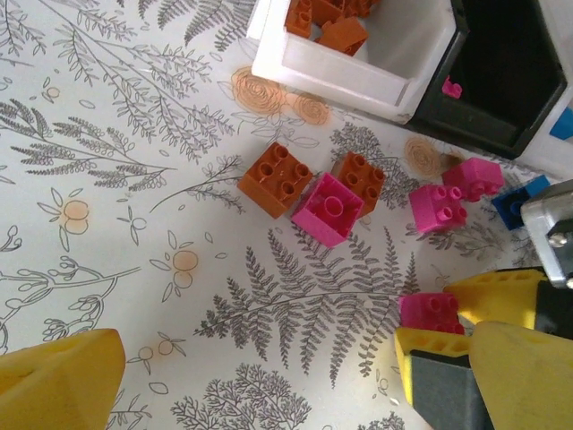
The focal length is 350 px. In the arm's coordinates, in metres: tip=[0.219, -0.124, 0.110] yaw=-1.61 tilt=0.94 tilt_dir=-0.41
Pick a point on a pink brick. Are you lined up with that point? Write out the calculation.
Pink brick: pixel (329, 208)
Where the gripper would land if lowered straight down: (210, 352)
Offset right in the image ≈ 0.061 m
Offset up in the image ≈ 0.081 m
Image right, in the arm's axes = (cos(yaw), sin(yaw)) = (cos(-1.61), sin(-1.61)) = (-0.039, -0.999)
Image up, in the arm's axes = (-sin(yaw), cos(yaw)) = (0.999, -0.039)
Move = offset right × image right + offset up × image up = 0.061 × (-0.039, -0.999) + 0.081 × (0.999, -0.039) = (0.079, -0.064) m
New position = tip + move = (0.219, -0.124) + (0.079, -0.064) = (0.298, -0.188) m
Length of the move = √(0.079² + (-0.064)²) = 0.102 m
Lined up (within 0.02 m)? 0.102 ≥ 0.02, so no
